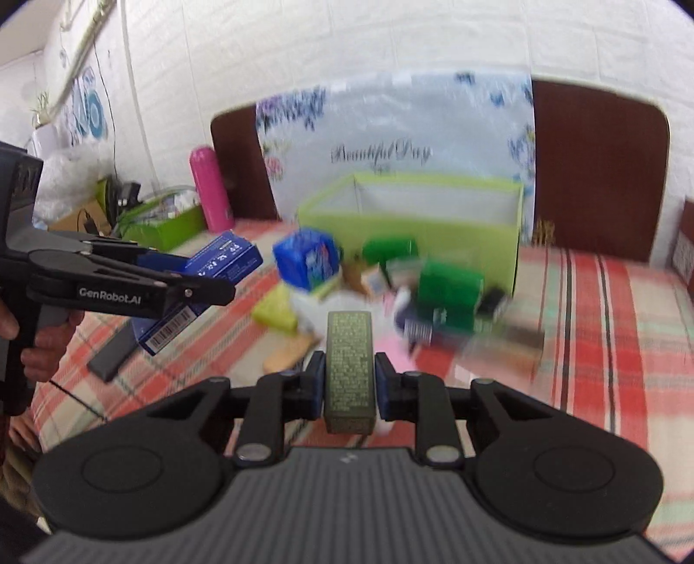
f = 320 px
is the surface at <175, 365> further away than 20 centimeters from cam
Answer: Yes
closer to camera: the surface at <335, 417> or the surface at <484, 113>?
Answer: surface at <335, 417>
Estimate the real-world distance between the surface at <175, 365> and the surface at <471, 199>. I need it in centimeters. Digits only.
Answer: 46.1
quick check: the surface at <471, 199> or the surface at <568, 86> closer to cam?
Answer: surface at <568, 86>
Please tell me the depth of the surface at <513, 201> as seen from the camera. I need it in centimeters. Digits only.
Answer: 40.1
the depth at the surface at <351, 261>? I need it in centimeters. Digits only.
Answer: 41.1
